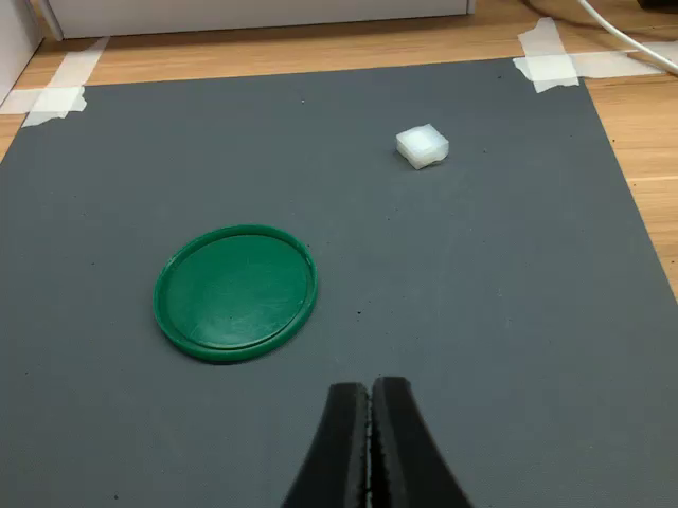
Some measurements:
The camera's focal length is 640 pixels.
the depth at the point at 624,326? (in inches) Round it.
12 in.
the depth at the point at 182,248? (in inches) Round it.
14 in.
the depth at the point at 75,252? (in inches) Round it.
15 in.
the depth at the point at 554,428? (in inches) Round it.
11 in.
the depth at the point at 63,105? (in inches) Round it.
19 in.
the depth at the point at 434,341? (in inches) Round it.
12 in.
